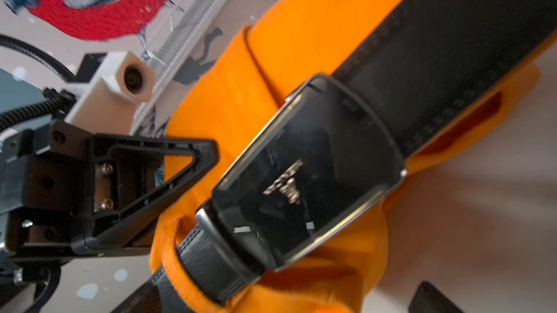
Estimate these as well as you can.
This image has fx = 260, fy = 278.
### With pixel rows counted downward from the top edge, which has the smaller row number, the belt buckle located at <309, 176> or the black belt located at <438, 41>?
the black belt

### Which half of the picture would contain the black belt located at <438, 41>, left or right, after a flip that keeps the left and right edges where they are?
right

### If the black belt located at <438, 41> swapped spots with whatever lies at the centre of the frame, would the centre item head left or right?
right

